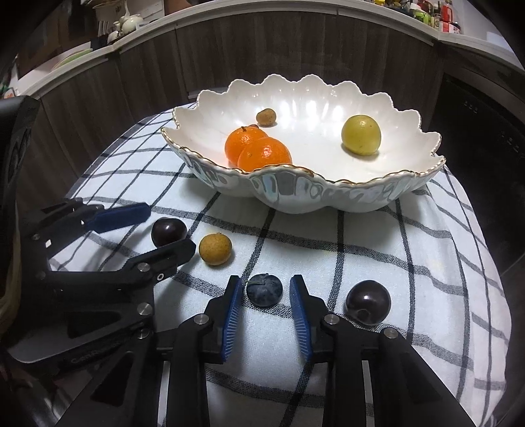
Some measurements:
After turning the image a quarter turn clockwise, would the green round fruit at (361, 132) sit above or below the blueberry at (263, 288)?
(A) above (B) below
(B)
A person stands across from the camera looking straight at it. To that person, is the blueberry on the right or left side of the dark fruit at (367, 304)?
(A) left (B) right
(B)
